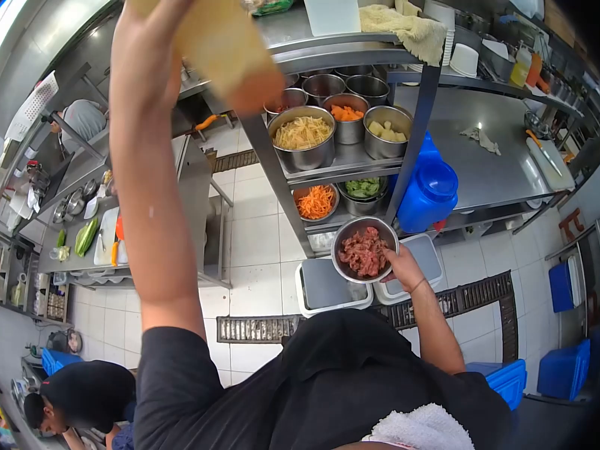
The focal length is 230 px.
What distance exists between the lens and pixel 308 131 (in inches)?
19.46

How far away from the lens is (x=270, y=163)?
45.2 cm

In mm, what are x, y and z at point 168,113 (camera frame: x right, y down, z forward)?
(-117, -103, 166)

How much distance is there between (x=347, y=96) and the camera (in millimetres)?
511

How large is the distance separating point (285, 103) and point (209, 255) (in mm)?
1226

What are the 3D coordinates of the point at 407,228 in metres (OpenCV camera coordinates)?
(0.355, 0.009, 0.700)

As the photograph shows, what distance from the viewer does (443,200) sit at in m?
0.544

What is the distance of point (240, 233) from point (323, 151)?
1.424 metres

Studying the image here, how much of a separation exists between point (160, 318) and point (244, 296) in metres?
1.411

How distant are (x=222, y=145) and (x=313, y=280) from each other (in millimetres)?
1977

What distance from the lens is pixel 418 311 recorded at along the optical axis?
0.444 metres

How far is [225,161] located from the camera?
85.99 inches

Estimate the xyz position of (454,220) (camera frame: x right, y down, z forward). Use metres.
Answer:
(0.888, -0.026, 1.102)

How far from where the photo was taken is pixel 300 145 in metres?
0.489

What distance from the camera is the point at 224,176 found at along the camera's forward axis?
80.27 inches

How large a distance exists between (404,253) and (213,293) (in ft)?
5.180

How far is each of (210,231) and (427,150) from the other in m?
1.460

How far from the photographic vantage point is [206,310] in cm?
158.6
